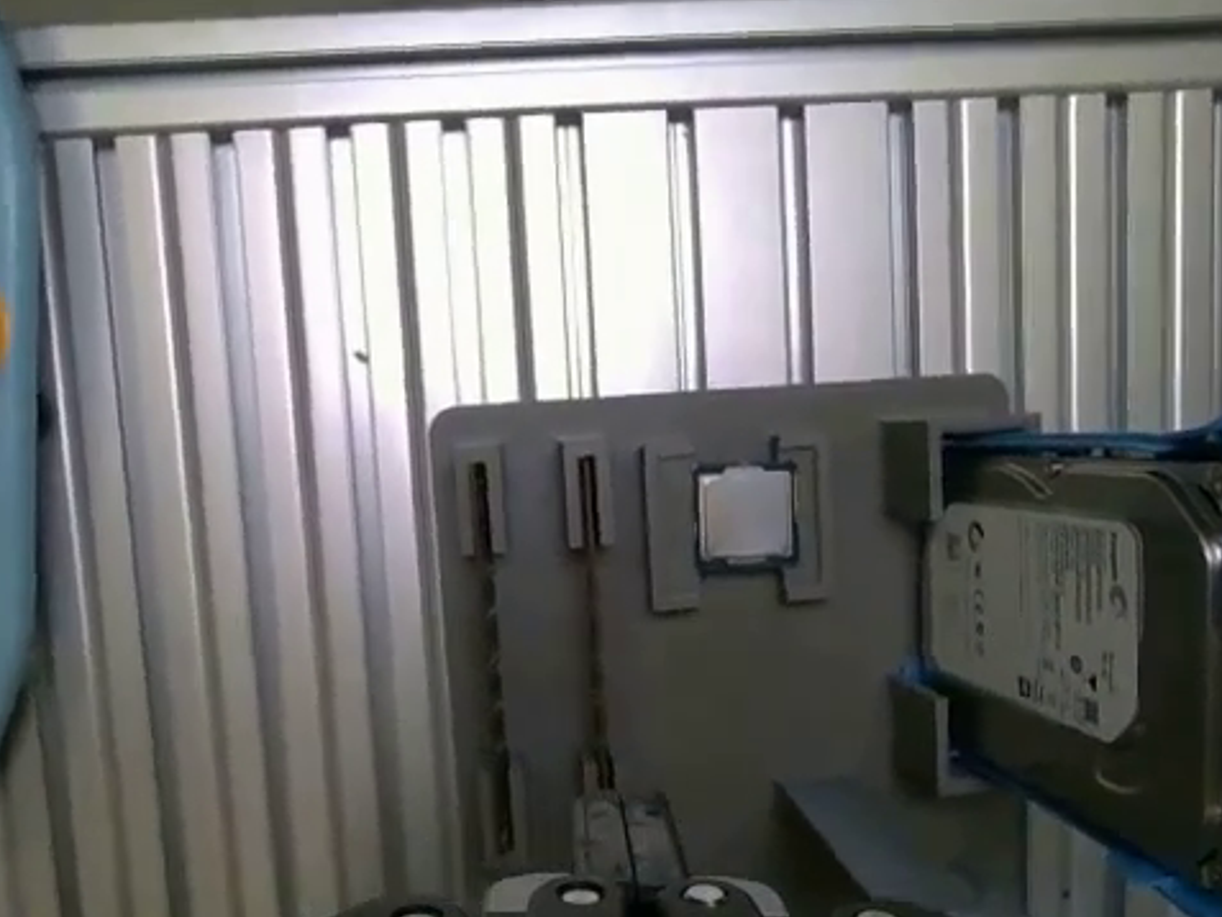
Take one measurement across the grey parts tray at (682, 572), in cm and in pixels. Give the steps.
Actual span ~ 16.9 cm
Edge pixels: (448, 650), (916, 641)
Span in pixels = sqrt((916 - 448)**2 + (650 - 641)**2) = 468 px
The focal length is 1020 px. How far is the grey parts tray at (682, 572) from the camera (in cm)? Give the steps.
Distance = focal length * actual span / span in pixels = 1020 * 16.9 / 468 = 36.8 cm
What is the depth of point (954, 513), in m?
0.332
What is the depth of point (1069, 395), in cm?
36.8
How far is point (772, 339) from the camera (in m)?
0.361
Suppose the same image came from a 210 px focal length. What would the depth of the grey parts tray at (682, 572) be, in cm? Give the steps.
Distance = focal length * actual span / span in pixels = 210 * 16.9 / 468 = 7.6 cm
